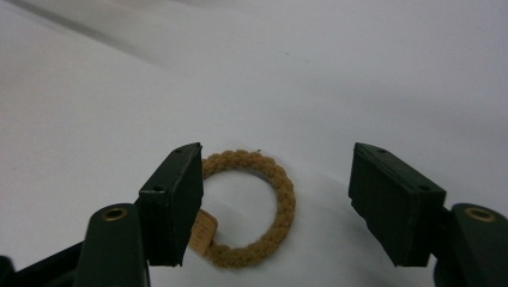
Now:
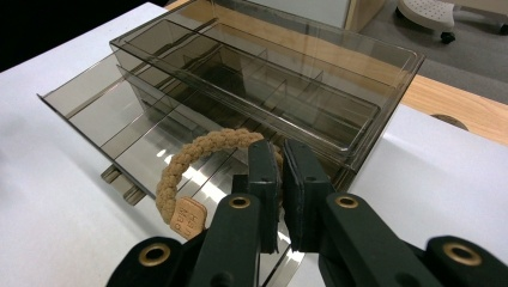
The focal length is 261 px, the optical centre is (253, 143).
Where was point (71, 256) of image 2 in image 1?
out of view
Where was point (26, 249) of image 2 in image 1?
out of view
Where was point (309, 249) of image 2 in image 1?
on the gripper
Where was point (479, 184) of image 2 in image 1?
out of view
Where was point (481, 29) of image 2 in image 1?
out of view
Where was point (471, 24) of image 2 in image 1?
out of view
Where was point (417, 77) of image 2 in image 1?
out of view
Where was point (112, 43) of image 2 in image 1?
out of view
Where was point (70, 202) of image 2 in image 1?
out of view
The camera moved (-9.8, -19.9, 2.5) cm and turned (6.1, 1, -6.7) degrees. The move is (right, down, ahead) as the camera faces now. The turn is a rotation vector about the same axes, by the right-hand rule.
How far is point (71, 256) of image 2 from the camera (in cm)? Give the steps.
Same point in image 1: out of view, so can't triangulate
Depth by eye ~ 22.1 cm
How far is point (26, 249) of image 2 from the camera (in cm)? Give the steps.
Same point in image 1: out of view, so can't triangulate
Depth by eye ~ 22.7 cm
